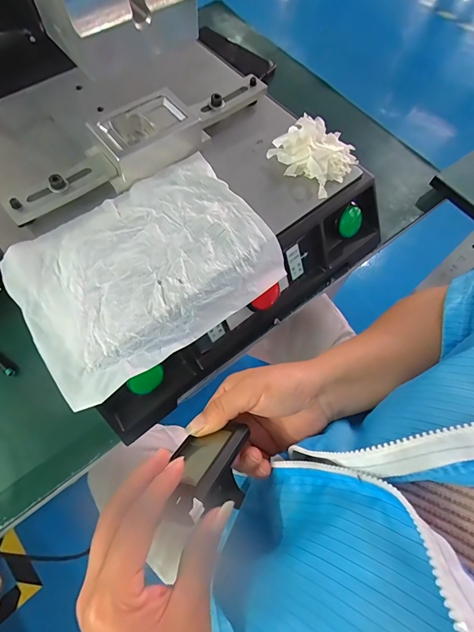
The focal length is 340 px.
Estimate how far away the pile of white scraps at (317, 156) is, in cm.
38.1
